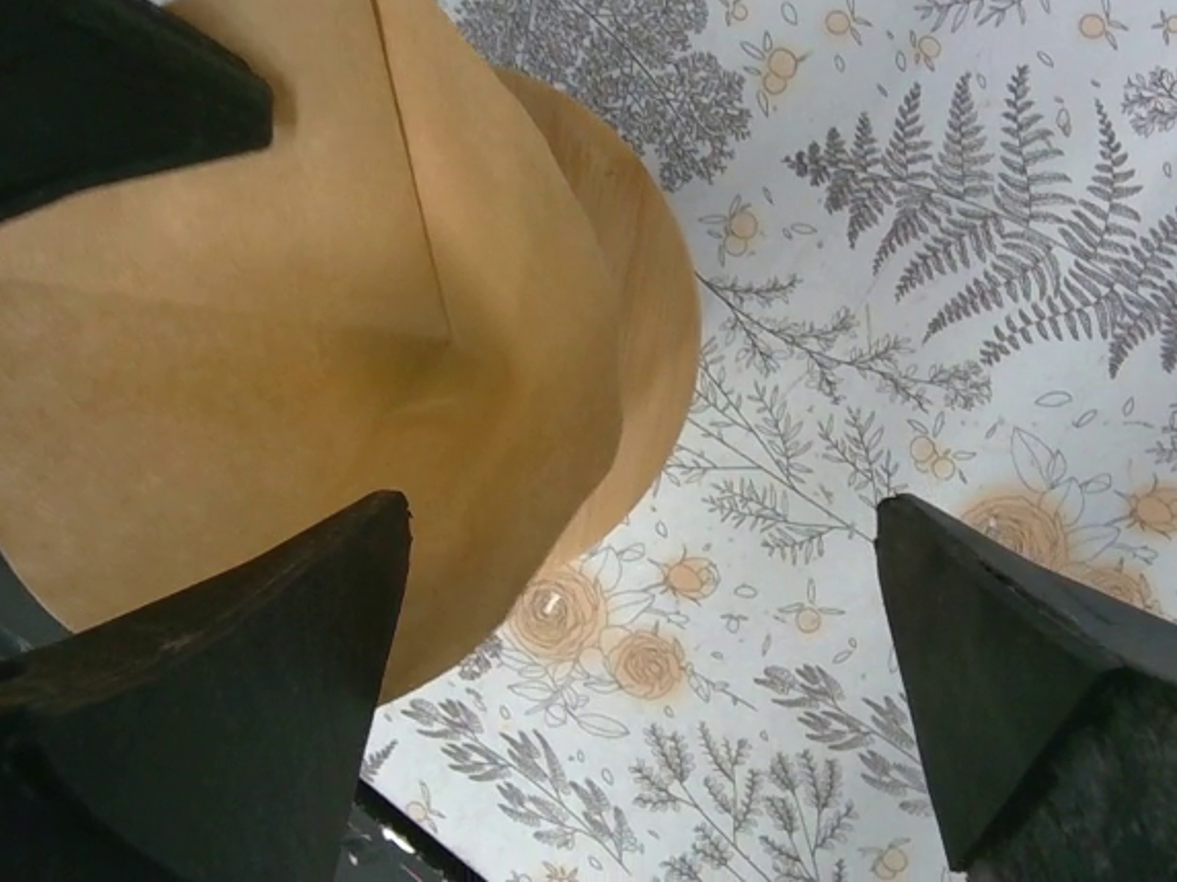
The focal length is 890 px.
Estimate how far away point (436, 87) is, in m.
0.130
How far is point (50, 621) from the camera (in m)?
0.373
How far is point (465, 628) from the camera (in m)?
0.135
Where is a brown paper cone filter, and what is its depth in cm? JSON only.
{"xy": [331, 317], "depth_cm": 16.6}
